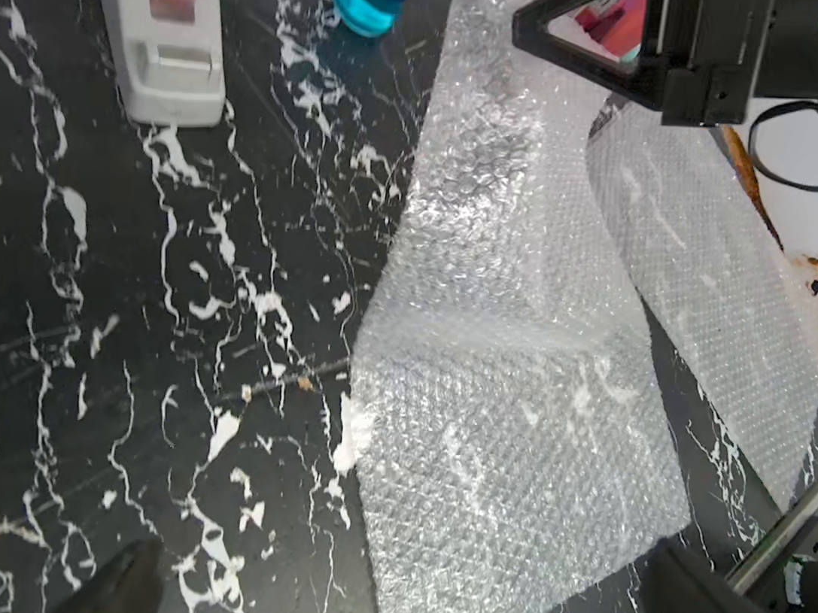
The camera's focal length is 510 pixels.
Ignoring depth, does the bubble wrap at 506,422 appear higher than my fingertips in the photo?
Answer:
yes
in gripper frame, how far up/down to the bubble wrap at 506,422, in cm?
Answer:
15.8 cm down
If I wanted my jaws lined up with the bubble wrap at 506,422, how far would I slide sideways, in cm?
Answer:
7.1 cm right
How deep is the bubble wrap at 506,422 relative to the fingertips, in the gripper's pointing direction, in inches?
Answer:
8.6 in
